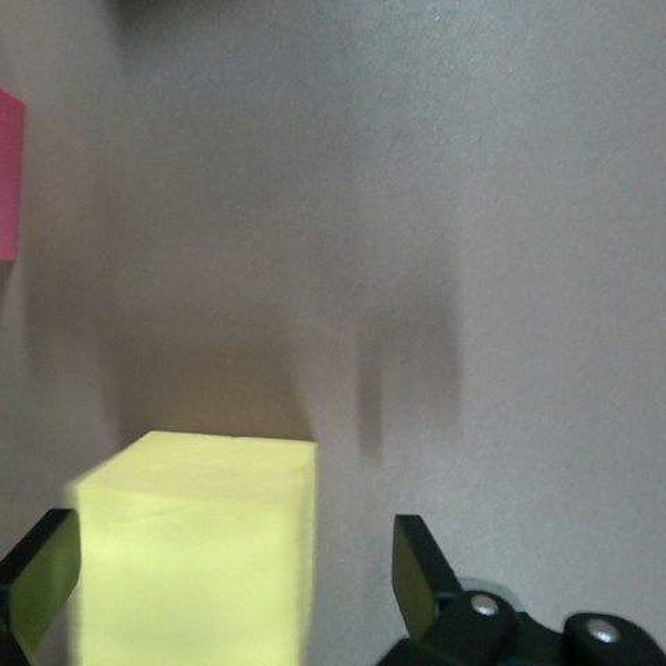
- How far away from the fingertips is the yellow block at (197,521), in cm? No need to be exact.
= 3
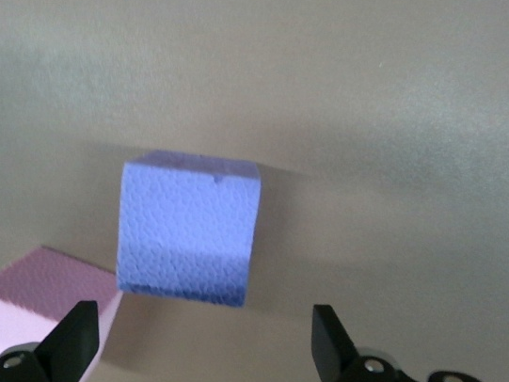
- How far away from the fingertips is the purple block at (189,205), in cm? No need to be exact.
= 5
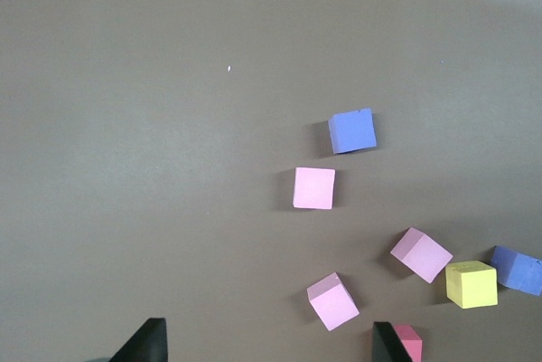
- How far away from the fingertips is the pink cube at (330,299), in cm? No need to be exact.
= 42
